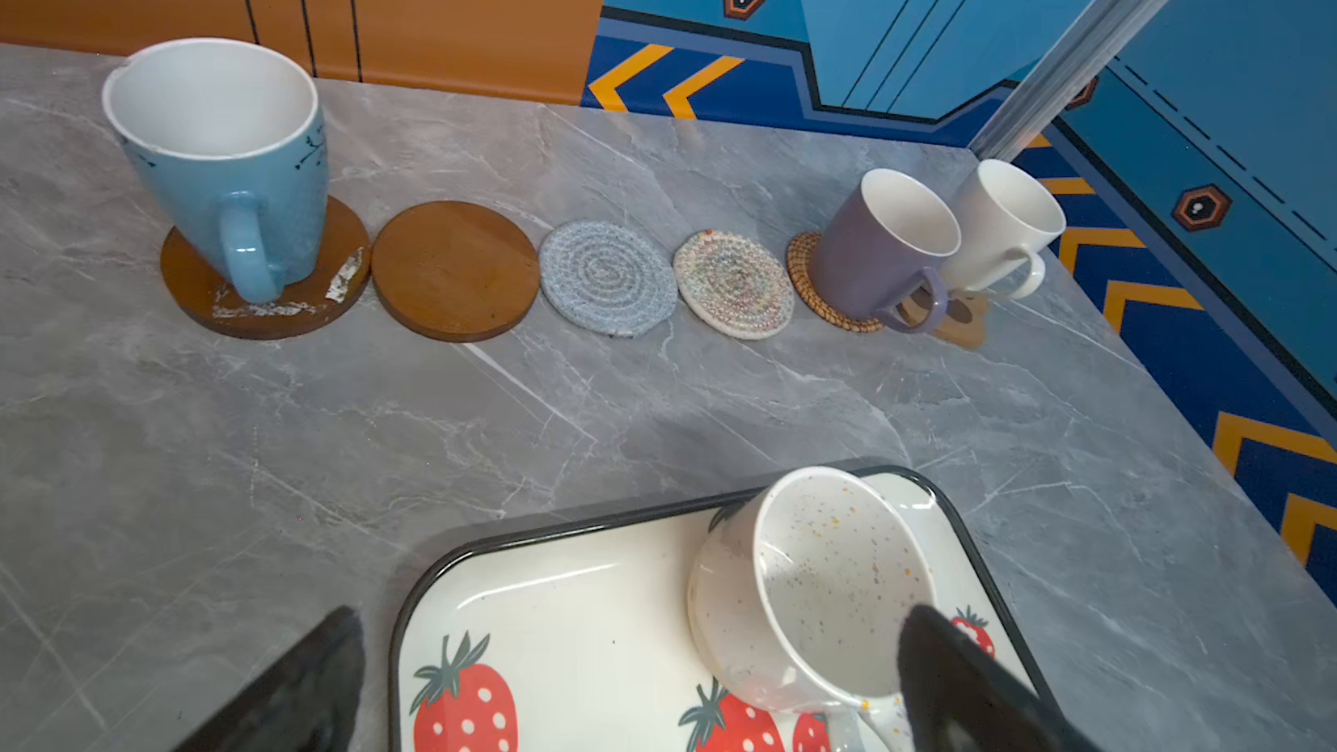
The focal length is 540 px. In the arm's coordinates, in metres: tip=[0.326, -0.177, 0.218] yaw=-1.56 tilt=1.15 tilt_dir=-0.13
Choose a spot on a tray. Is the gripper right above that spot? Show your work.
Tray: pixel (542, 623)
Where the gripper would land: (493, 734)
Gap right in the image ≈ 0.017 m
Gap up in the image ≈ 0.043 m
Image right, in the arm's axes = (cos(yaw), sin(yaw)) = (cos(-1.56), sin(-1.56)) = (0.011, -1.000)
Image up, in the arm's axes = (-sin(yaw), cos(yaw)) = (1.000, 0.011)
Move = gap right * image right + gap up * image up = 0.017 * (0.011, -1.000) + 0.043 * (1.000, 0.011) = (0.043, -0.017) m
New position = tip + move = (0.326, -0.177) + (0.043, -0.017) = (0.369, -0.194) m
Distance to move = sqrt(0.043^2 + (-0.017)^2) = 0.046 m
Lined up (within 0.02 m)? 0.046 >= 0.02, so no
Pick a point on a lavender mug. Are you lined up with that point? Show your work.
Lavender mug: pixel (876, 239)
Where the gripper would land: (493, 734)
Gap right in the image ≈ 0.228 m
Gap up in the image ≈ 0.281 m
Image right, in the arm's axes = (cos(yaw), sin(yaw)) = (cos(-1.56), sin(-1.56)) = (0.011, -1.000)
Image up, in the arm's axes = (-sin(yaw), cos(yaw)) = (1.000, 0.011)
Move = gap right * image right + gap up * image up = 0.228 * (0.011, -1.000) + 0.281 * (1.000, 0.011) = (0.284, -0.225) m
New position = tip + move = (0.326, -0.177) + (0.284, -0.225) = (0.610, -0.402) m
Distance to move = sqrt(0.284^2 + (-0.225)^2) = 0.362 m
Lined up (within 0.02 m)? 0.362 >= 0.02, so no
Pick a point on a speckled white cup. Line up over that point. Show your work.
Speckled white cup: pixel (811, 576)
Where the gripper would land: (493, 734)
Gap right in the image ≈ 0.169 m
Gap up in the image ≈ 0.071 m
Image right, in the arm's axes = (cos(yaw), sin(yaw)) = (cos(-1.56), sin(-1.56)) = (0.011, -1.000)
Image up, in the arm's axes = (-sin(yaw), cos(yaw)) = (1.000, 0.011)
Move = gap right * image right + gap up * image up = 0.169 * (0.011, -1.000) + 0.071 * (1.000, 0.011) = (0.073, -0.168) m
New position = tip + move = (0.326, -0.177) + (0.073, -0.168) = (0.399, -0.345) m
Distance to move = sqrt(0.073^2 + (-0.168)^2) = 0.183 m
Lined up to begin with (within 0.02 m)? 0.183 >= 0.02, so no
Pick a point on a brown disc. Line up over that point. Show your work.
Brown disc: pixel (456, 263)
Where the gripper would land: (493, 734)
Gap right in the image ≈ -0.063 m
Gap up in the image ≈ 0.245 m
Image right, in the arm's axes = (cos(yaw), sin(yaw)) = (cos(-1.56), sin(-1.56)) = (0.011, -1.000)
Image up, in the arm's axes = (-sin(yaw), cos(yaw)) = (1.000, 0.011)
Move = gap right * image right + gap up * image up = -0.063 * (0.011, -1.000) + 0.245 * (1.000, 0.011) = (0.244, 0.066) m
New position = tip + move = (0.326, -0.177) + (0.244, 0.066) = (0.570, -0.111) m
Distance to move = sqrt(0.244^2 + 0.066^2) = 0.253 m
Lined up to begin with (within 0.02 m)? 0.253 >= 0.02, so no
